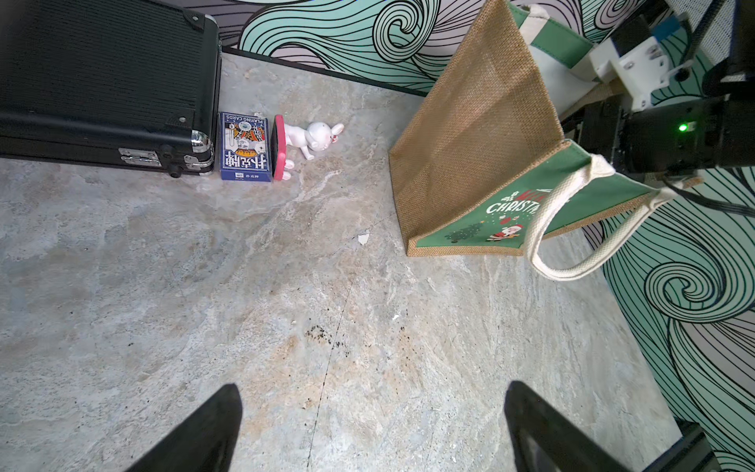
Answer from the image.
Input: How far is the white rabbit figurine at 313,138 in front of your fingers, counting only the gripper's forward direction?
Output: 0.331 meters
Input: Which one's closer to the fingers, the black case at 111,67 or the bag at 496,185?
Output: the bag
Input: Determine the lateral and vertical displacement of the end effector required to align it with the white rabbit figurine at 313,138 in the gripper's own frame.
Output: left by 0.083 meters, up by 0.040 meters
